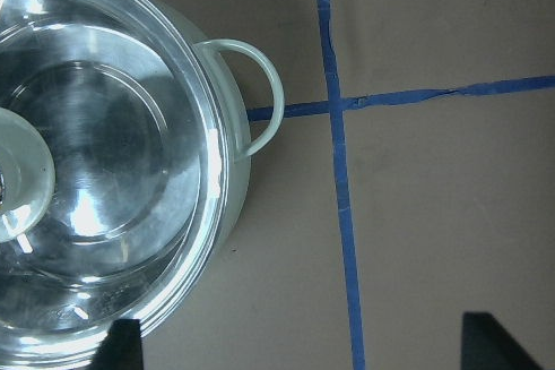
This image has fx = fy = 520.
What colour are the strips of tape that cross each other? Dark blue
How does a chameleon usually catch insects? It shoots out its long, sticky tongue to grab them.
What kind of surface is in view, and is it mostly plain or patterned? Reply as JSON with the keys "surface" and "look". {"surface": "flat tabletop or similar flat surface", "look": "mostly plain, with lines of tape"}
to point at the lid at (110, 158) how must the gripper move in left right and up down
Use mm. Left: 125 mm and up: 20 mm.
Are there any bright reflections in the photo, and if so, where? Yes, there are bright reflections on the shiny, see-through round cover at the left.
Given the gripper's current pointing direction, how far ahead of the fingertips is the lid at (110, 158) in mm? Around 236 mm.
